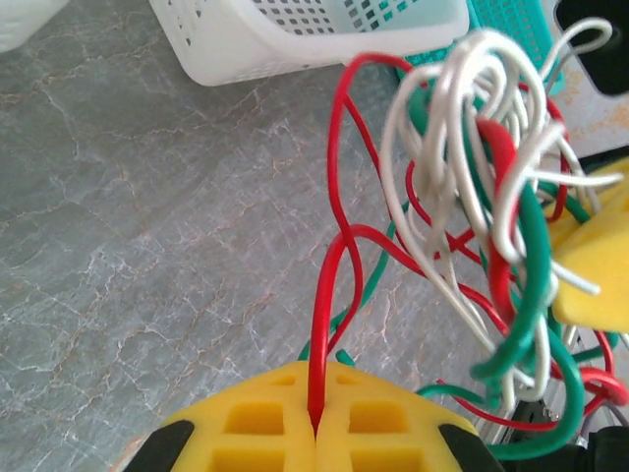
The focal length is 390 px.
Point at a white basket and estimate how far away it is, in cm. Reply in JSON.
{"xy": [226, 41], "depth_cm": 20.0}
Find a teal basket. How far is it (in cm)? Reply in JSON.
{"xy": [518, 19], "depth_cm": 51.2}
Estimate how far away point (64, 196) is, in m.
0.197
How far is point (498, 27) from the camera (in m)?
0.528
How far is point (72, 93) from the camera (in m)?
0.209
